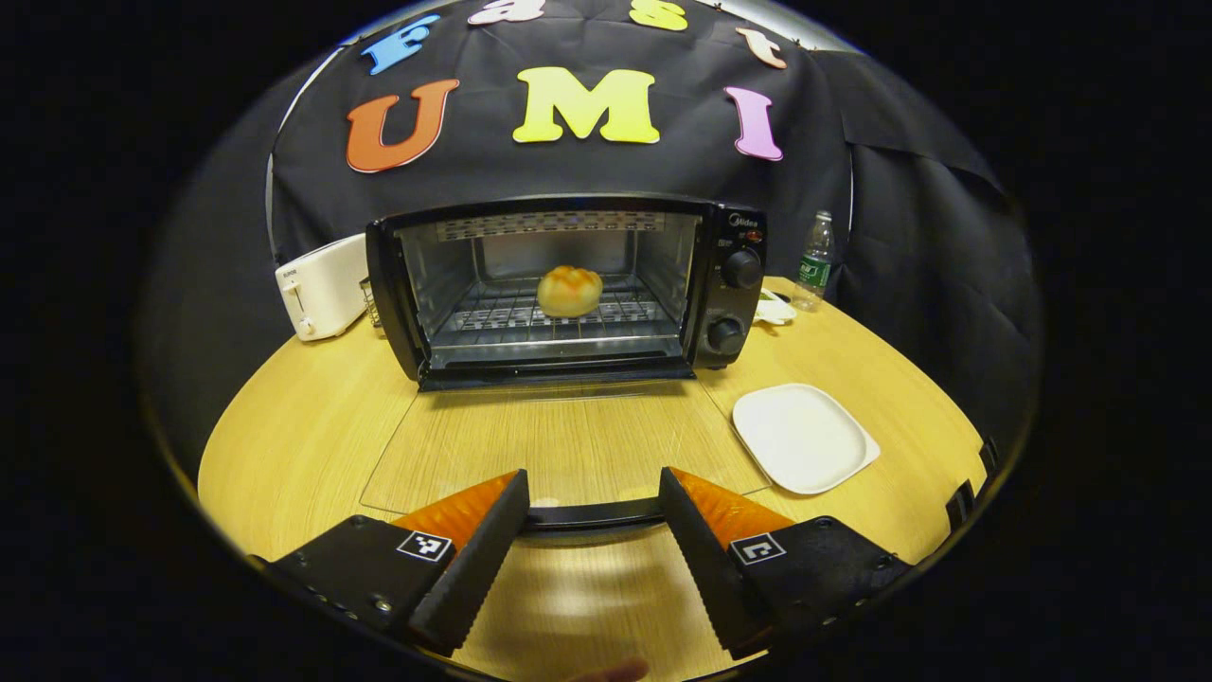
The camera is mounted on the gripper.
shallower of the black electric oven and the dark door handle ... The dark door handle
grip width for the golden bun ... 2.5 inches
distant one of the white plate, the golden bun ... The golden bun
dist the black electric oven @ x=739, y=275 to the golden bun @ x=569, y=290 ... 6.2 inches
Euclidean distance the white plate @ x=803, y=438 to the dark door handle @ x=592, y=516 ... 7.8 inches
